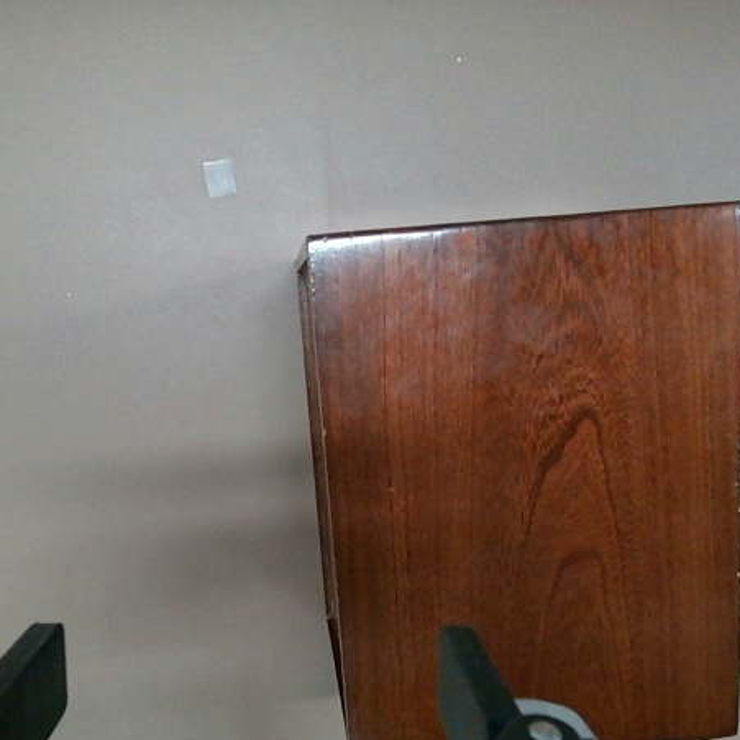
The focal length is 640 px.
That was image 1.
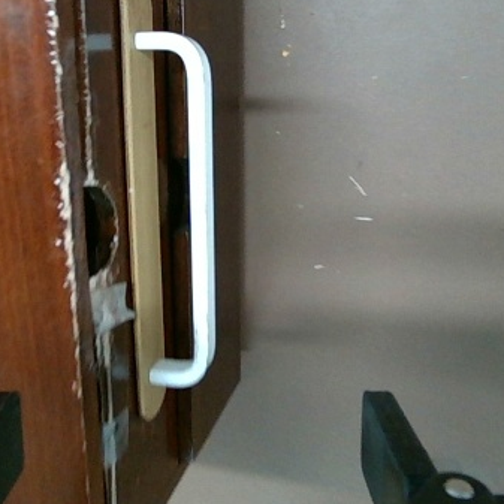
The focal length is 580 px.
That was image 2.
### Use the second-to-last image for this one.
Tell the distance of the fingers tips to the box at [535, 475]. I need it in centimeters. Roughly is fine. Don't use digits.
twenty-seven centimetres

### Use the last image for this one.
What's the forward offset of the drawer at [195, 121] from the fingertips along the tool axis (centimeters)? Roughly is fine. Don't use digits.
nine centimetres

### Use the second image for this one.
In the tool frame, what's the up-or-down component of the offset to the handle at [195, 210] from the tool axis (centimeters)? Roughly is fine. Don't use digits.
four centimetres up

